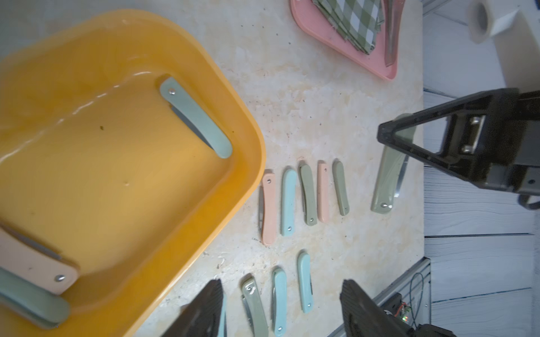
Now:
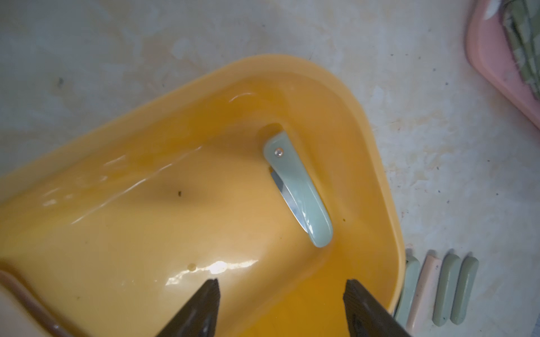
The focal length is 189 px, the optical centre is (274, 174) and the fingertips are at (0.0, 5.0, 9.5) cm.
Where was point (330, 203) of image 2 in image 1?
[221, 124]
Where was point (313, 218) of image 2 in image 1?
[213, 136]
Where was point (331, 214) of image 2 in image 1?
[225, 132]
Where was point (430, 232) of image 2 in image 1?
[314, 146]
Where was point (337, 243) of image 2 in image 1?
[238, 153]
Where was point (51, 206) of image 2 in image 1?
out of view
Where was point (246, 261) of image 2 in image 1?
[171, 176]
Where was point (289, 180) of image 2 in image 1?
[186, 111]
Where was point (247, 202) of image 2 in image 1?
[159, 131]
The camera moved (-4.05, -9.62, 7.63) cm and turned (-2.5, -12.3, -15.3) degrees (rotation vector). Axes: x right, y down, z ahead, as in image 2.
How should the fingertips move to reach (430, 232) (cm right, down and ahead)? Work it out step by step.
Same point in image 1: (314, 146)
Lens distortion: small, but non-square pixels can throw off triangulation
Estimated depth ≈ 23.1 cm
Right of the camera ≈ 19.1 cm
Down from the camera ≈ 6.5 cm
From the fingertips = (right, down, depth) - fingertips = (19.1, 6.5, 23.1) - (0.0, 5.0, 9.5) = (19.1, 1.5, 13.6) cm
Between the fingers? no
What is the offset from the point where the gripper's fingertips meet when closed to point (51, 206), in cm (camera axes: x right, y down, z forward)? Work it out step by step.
Same point in image 1: out of view, so can't triangulate
Estimated depth ≈ 10.2 cm
Right of the camera = (x - centre x) * depth / focal length = (51 - 274) * 10.2 / 189 = -12.0 cm
Down from the camera = (y - centre y) * depth / focal length = (206 - 174) * 10.2 / 189 = 1.7 cm
From the fingertips = (right, down, depth) - fingertips = (-12.0, 1.7, 10.2) - (0.0, 5.0, 9.5) = (-12.0, -3.3, 0.7) cm
Between the fingers? no
